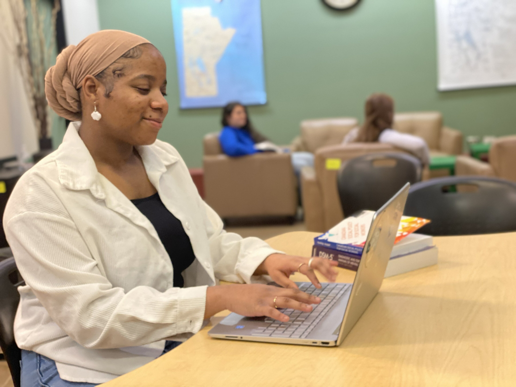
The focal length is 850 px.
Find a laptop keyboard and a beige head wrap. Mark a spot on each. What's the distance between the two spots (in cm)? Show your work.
Laptop keyboard: pixel (303, 318), depth ≈ 153.0 cm
Beige head wrap: pixel (84, 66), depth ≈ 165.1 cm
Difference across the image ≈ 63.0 cm
Depth difference = 165.1 − 153.0 = 12.1 cm
Straight-line distance = √(difference across the image² + depth difference²) = √(63.0² + 12.1²) = 64.2 cm
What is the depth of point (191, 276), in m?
1.876
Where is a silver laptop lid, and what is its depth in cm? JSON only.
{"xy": [374, 260], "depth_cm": 148.9}
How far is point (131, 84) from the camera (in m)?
1.649
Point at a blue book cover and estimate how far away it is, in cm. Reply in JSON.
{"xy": [338, 245], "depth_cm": 184.7}
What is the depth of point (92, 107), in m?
1.686
